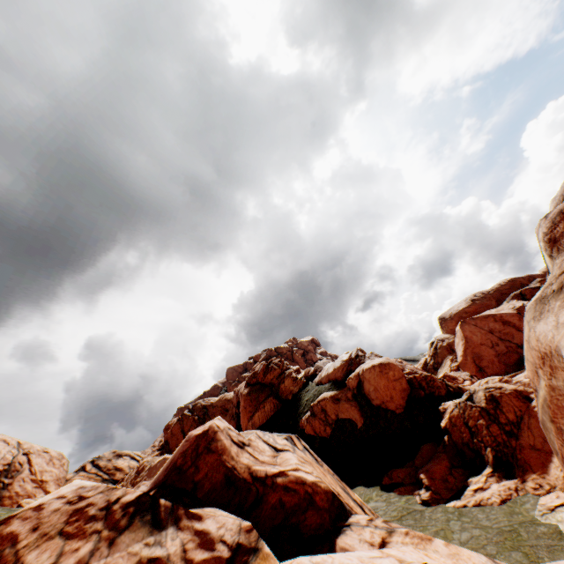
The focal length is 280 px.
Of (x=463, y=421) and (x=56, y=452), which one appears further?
(x=56, y=452)

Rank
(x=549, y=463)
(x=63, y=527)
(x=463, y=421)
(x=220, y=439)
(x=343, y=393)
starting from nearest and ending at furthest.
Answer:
(x=63, y=527)
(x=220, y=439)
(x=549, y=463)
(x=463, y=421)
(x=343, y=393)

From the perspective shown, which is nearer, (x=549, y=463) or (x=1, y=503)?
(x=549, y=463)

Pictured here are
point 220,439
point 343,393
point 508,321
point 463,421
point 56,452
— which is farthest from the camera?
point 56,452

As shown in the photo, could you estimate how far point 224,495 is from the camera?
33.1ft

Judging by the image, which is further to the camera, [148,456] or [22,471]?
[148,456]

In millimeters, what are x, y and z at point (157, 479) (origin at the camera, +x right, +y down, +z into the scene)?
(-4626, 7339, 10461)

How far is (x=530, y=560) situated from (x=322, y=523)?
9.23 meters

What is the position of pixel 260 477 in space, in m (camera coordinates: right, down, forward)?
(-0.82, 7.41, 10.70)

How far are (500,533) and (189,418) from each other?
5809 centimetres

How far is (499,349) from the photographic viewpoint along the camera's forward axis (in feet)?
163

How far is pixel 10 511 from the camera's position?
33.7m

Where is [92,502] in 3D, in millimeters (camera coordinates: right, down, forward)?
(-5338, 6204, 7926)

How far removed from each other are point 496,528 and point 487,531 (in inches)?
19.6

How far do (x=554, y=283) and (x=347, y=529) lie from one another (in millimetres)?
10648

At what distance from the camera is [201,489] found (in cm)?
1010

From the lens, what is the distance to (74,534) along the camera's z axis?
7004mm

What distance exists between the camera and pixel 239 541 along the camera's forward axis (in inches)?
300

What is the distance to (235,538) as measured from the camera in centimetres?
768

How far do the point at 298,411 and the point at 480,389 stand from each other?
23370 mm

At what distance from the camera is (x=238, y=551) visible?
7352mm

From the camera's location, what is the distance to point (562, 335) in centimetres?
633

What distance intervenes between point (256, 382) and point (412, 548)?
44410 mm
